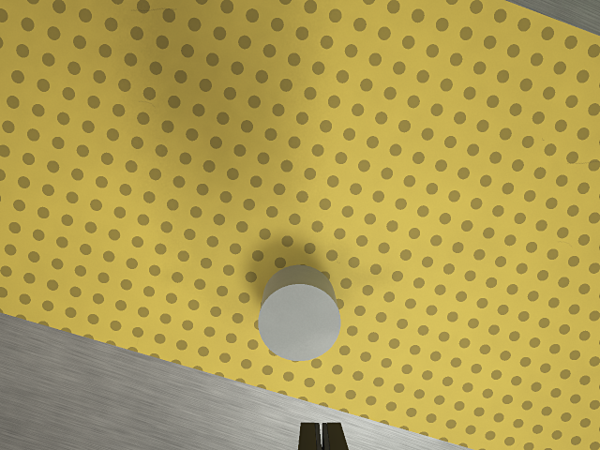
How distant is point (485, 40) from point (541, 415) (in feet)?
0.802

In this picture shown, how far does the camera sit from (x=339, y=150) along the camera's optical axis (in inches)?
9.89

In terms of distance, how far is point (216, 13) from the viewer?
0.235 meters

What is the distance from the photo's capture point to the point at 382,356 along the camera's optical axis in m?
0.279

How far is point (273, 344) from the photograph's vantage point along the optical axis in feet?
0.783

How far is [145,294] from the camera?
0.268 metres

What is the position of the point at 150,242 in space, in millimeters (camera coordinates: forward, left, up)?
(261, 91, -11)

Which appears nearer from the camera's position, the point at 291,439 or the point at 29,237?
the point at 29,237

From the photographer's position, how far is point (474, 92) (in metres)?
0.245

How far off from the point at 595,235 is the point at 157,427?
0.308 m

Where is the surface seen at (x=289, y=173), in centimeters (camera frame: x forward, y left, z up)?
(25.4, 0.6, 3.0)

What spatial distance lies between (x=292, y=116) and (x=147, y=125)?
0.083 meters

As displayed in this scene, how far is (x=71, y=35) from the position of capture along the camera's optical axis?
0.237 metres

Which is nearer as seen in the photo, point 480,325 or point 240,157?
point 240,157

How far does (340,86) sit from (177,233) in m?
0.130

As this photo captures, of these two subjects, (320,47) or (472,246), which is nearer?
(320,47)

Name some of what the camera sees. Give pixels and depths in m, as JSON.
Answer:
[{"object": "cylinder", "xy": [299, 314], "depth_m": 0.235}]

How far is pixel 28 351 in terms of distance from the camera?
27.6 centimetres
